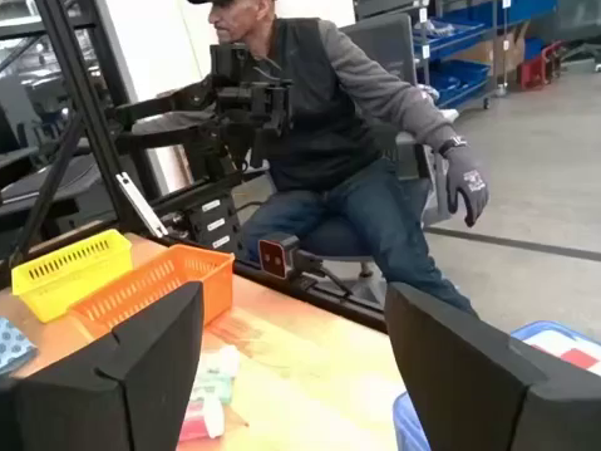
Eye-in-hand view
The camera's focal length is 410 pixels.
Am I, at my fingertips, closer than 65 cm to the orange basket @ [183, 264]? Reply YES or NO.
YES
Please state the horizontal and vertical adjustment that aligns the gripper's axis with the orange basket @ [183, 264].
left 10.0 cm and down 16.2 cm
